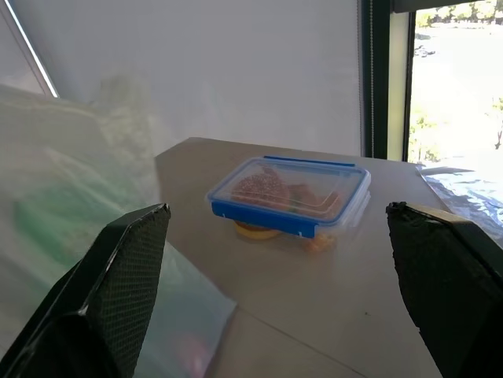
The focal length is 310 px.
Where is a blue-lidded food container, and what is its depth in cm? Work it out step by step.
Pixel: (315, 200)
Opposite edges: (207, 195), (364, 209)
Span in pixels = √((364 - 207)² + (209 - 195)²) = 158 px
Actual span ≈ 20.0 cm
Distance from the camera = focal length × actual span / span in pixels = 310 × 20.0 / 158 = 39.2 cm
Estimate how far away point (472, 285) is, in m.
0.061
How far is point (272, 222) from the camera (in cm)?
36.3
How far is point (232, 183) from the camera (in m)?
0.448
